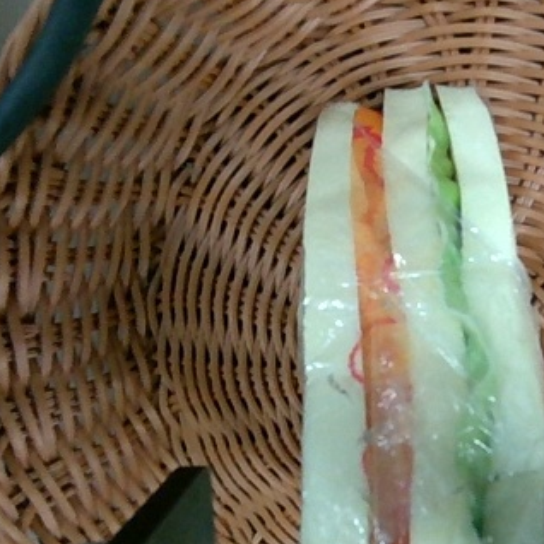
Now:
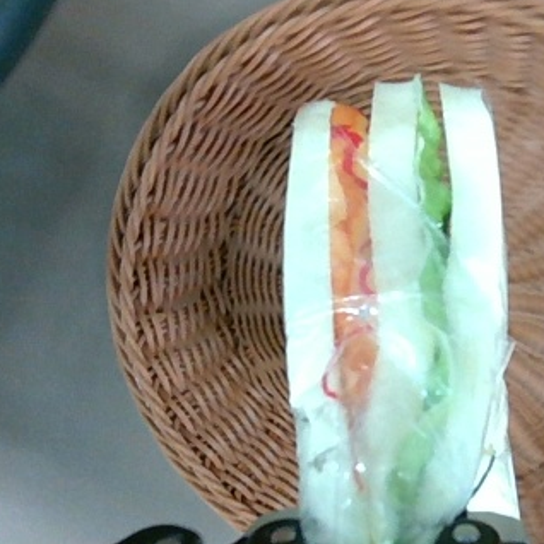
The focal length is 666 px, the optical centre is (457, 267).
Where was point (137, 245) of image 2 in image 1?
[1, 203]
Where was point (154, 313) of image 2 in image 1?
[18, 324]
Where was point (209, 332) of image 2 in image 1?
[113, 363]
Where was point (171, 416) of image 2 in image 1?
[20, 503]
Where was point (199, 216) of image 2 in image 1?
[125, 171]
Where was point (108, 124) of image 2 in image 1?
out of view
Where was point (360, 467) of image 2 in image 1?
moved
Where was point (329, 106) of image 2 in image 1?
moved
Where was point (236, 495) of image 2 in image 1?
out of view
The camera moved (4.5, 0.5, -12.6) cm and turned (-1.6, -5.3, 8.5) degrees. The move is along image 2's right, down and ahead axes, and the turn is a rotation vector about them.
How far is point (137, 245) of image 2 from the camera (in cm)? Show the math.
In image 1: (1, 203)
Lens distortion: small
With the camera's turn undone = (1, 203) rotated by (1.6, 5.3, -8.5) degrees = (80, 248)
Disparity in x = 80 - 137 = -57 px
Pixels from centre = 80 - 457 = -377 px
Depth = (focal length * move right - pixels from centre * move ahead) / disparity = (666 * 4.5 - (-377) * (-12.6)) / (-57) = (2997 - 4750.2) / (-57) = -1753.2 / (-57) = 30.8 cm
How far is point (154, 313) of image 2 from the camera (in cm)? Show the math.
In image 1: (18, 324)
Lens distortion: small
With the camera's turn undone = (18, 324) rotated by (1.6, 5.3, -8.5) degrees = (113, 359)
Disparity in y = 359 - 313 = 46 px
Pixels from centre = 359 - 267 = 92 px
Depth = (focal length * move down - pixels from centre * move ahead) / disparity = (666 * 0.5 - 92 * (-12.6)) / 46 = (333 - (-1159.2)) / 46 = 1492.2 / 46 = 32.4 cm
